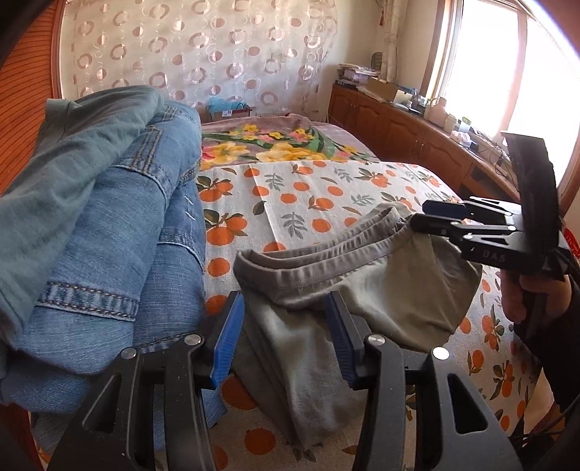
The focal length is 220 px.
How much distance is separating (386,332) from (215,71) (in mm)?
1961

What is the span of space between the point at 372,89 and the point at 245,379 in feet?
6.62

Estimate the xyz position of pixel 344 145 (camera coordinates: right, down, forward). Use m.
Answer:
(0.318, -0.523, 1.082)

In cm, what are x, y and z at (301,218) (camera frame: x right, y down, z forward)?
(1.8, -2.6, 23.5)

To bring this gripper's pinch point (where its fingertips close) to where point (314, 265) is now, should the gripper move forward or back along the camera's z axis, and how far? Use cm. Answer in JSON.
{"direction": "forward", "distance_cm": 2.3}

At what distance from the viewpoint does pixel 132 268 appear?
8.5cm

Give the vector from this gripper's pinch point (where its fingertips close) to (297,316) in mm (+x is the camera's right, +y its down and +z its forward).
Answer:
(8, 11, 7)

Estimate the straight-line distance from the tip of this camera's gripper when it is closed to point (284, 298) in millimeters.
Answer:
11

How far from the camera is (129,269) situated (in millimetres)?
82

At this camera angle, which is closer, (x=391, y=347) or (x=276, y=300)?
(x=391, y=347)

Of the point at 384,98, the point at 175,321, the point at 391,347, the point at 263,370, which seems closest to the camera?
the point at 391,347

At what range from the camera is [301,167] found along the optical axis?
0.31m

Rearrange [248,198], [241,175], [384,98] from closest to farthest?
[248,198], [241,175], [384,98]

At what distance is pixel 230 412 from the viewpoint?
0.11 metres

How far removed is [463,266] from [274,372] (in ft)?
0.59

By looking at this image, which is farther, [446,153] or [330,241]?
[446,153]

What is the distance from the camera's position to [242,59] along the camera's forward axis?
1.33m

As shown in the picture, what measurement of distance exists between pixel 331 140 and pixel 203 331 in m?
1.20

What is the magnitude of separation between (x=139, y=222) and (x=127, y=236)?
0.035 feet

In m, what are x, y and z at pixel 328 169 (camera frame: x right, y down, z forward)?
(0.064, -0.111, 0.316)

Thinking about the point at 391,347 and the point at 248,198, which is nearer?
the point at 391,347

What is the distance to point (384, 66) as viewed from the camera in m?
1.41

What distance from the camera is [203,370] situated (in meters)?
0.06

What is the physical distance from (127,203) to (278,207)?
0.561 ft

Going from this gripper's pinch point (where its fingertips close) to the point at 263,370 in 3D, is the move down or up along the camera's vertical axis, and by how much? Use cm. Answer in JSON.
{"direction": "down", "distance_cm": 4.6}

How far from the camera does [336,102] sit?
1.80m

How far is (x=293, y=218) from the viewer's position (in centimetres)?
23.4
